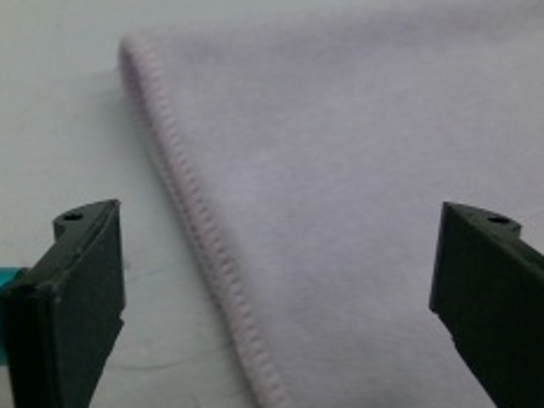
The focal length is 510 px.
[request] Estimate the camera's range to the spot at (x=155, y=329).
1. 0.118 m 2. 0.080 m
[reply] 1.
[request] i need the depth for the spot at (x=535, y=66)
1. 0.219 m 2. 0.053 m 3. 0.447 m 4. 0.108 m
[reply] 1.
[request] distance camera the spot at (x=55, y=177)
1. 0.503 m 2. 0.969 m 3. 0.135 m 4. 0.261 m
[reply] 3.
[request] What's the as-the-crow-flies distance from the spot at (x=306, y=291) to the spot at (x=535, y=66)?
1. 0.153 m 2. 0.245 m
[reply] 1.
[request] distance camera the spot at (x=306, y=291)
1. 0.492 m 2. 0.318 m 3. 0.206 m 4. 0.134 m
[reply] 4.
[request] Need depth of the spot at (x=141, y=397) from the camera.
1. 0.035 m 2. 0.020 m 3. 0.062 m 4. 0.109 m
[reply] 4.
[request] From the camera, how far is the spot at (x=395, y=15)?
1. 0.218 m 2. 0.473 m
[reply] 1.
